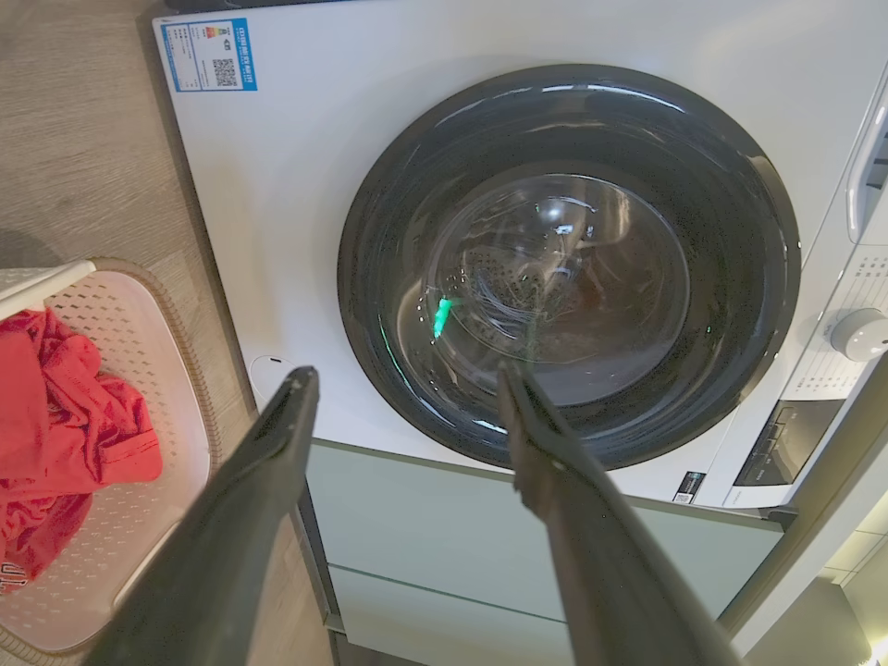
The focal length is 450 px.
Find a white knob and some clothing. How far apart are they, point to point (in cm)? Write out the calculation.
White knob: pixel (863, 336), depth ≈ 43.5 cm
Clothing: pixel (20, 428), depth ≈ 35.8 cm
Offset in the image plane ≈ 77.3 cm
Depth offset = 43.5 - 35.8 = 7.7 cm
Straight-line distance = √(offset in the image plane² + depth offset²) = √(77.3² + 7.7²) = 77.7 cm
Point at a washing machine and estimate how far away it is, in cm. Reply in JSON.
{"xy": [621, 192], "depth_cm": 45.1}
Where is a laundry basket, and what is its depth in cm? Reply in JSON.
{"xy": [41, 621], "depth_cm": 35.7}
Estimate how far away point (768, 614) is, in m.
0.725
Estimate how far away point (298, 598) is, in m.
1.106
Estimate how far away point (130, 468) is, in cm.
44.6
